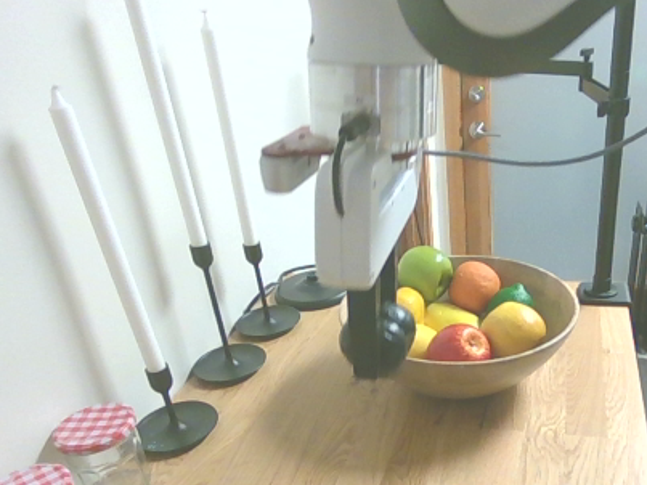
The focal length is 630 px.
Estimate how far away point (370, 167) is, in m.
0.373
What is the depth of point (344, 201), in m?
0.373
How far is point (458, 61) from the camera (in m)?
0.316
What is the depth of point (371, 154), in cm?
38.5
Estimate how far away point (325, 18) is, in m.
0.390
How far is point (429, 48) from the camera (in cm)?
32.0
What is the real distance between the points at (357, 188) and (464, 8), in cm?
11.9
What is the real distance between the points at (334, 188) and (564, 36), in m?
0.146
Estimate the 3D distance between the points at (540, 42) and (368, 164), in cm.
12.0
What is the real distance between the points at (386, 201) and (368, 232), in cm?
5.0
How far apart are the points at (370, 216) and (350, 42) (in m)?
0.108
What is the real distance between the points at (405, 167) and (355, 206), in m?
0.139
